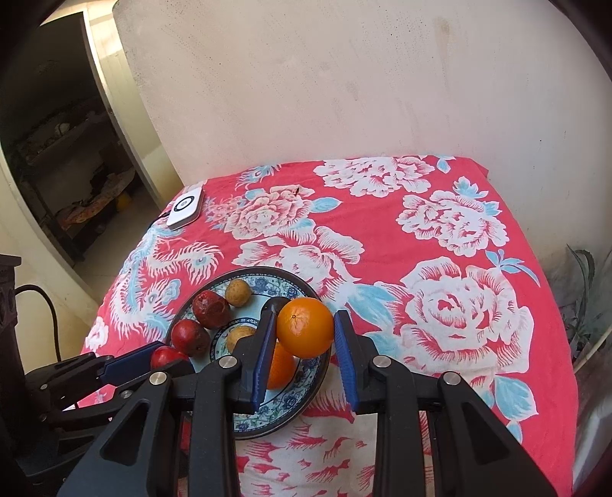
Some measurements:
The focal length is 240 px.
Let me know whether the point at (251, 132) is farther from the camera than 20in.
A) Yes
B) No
B

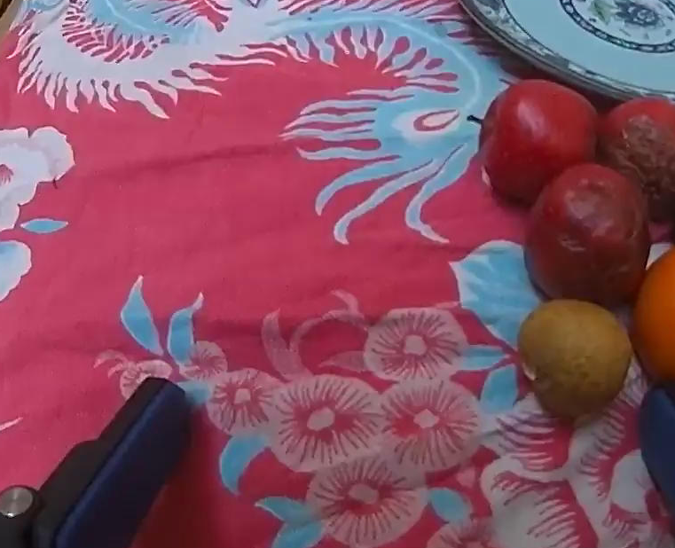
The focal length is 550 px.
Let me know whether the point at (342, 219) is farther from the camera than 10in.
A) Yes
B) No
B

